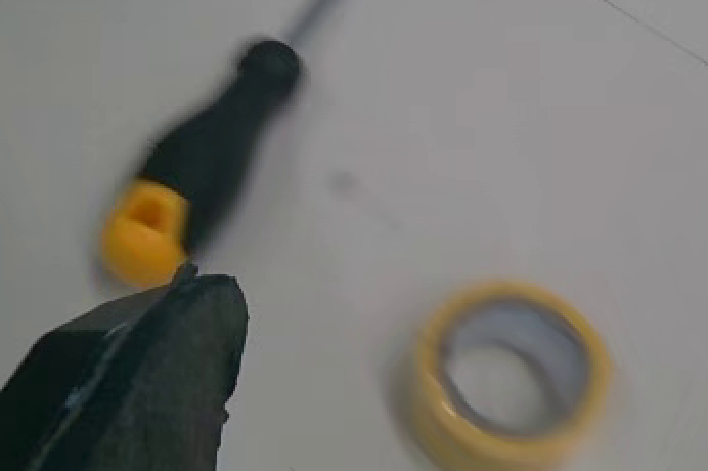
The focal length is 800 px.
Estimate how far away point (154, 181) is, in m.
0.191
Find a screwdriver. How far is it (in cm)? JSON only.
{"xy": [185, 185], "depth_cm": 19.4}
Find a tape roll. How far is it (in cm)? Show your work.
Pixel: (522, 318)
Edge pixels: (429, 456), (575, 309)
Span in the image = sqrt((575 - 429)^2 + (456 - 309)^2) = 207 px
Real span: about 4.8 cm
Distance = focal length * real span / span in the image = 800 * 4.8 / 207 = 18.6 cm
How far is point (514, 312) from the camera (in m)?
0.190
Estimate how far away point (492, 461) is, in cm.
16.9
